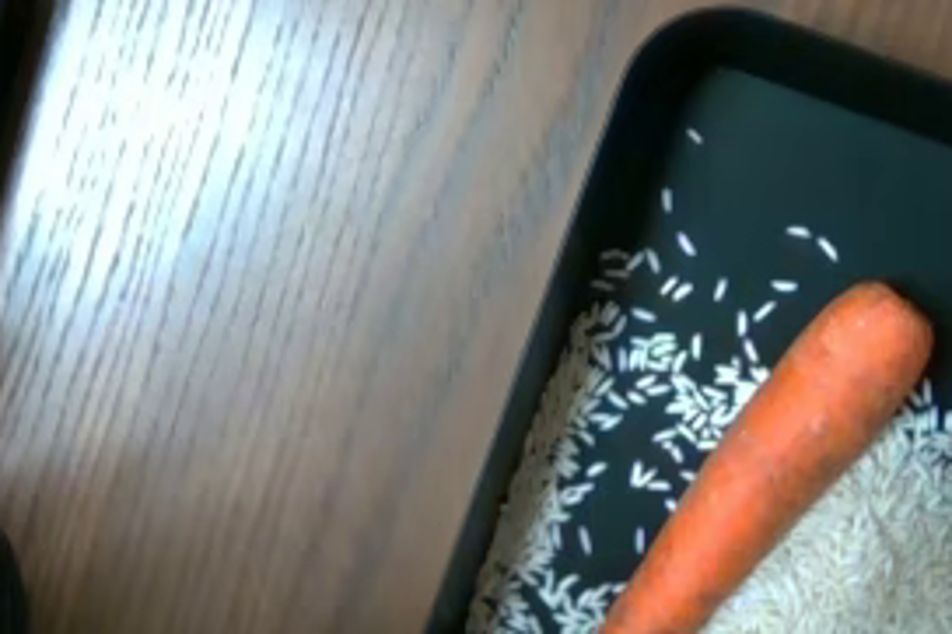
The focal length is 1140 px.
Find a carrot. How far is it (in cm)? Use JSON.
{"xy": [817, 415], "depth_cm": 28.1}
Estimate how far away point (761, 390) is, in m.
0.29
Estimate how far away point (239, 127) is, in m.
0.31
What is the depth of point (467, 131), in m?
0.31
